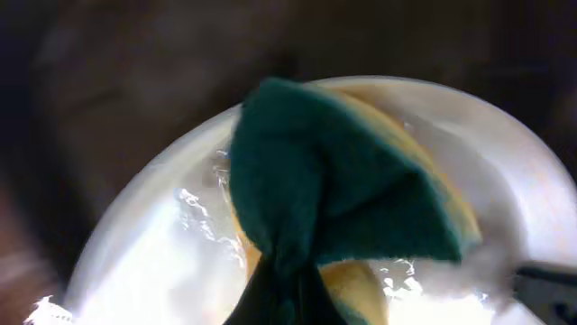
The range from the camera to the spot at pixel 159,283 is 4.4 in.
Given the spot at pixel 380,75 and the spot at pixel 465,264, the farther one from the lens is the spot at pixel 465,264.
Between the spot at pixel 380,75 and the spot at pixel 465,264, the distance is 3.5 in.
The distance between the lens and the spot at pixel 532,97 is 4.5 in.
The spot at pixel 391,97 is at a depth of 4.2 in.
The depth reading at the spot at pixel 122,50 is 3.7 in.
